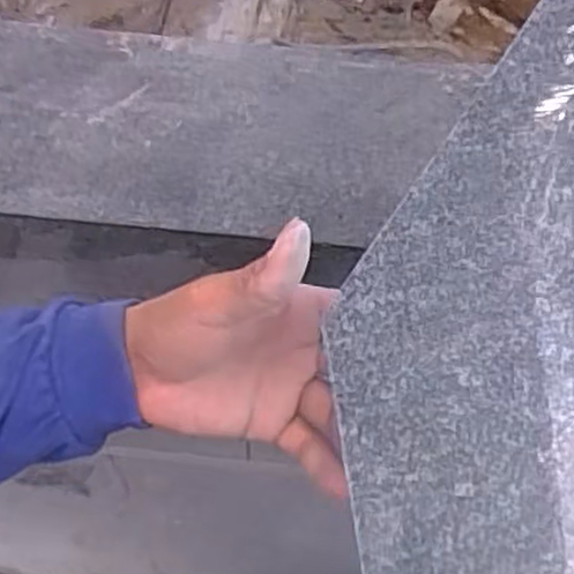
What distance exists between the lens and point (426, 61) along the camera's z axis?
2.340 feet

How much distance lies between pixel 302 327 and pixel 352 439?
0.105 m

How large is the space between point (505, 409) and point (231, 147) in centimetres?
38.5

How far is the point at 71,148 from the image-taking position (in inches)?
26.09

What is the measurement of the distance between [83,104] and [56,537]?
81.1 centimetres

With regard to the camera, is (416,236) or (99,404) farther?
(99,404)

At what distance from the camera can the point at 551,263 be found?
1.170 ft

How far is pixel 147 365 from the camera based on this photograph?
0.442 m

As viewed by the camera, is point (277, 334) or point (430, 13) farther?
point (430, 13)

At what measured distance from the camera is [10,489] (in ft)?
3.720

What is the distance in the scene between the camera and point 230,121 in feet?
2.228

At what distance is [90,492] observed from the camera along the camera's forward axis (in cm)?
111.5

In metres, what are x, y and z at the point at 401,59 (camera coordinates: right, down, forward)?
(0.100, -0.199, 0.717)

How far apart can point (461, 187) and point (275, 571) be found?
996 mm

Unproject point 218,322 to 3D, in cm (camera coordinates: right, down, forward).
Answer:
(-3.3, 1.7, 41.4)

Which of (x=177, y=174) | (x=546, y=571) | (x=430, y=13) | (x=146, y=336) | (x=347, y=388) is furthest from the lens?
(x=430, y=13)

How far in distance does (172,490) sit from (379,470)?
0.757 m

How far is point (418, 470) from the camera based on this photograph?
346 mm

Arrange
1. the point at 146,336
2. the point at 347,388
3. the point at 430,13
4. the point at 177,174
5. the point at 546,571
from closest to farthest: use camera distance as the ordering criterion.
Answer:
1. the point at 546,571
2. the point at 347,388
3. the point at 146,336
4. the point at 177,174
5. the point at 430,13

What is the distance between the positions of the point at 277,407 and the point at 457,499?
0.146 meters

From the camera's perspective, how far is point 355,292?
386 millimetres

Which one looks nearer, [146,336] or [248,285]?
[248,285]

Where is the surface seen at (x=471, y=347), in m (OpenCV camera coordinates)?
(0.079, 0.025, 0.356)
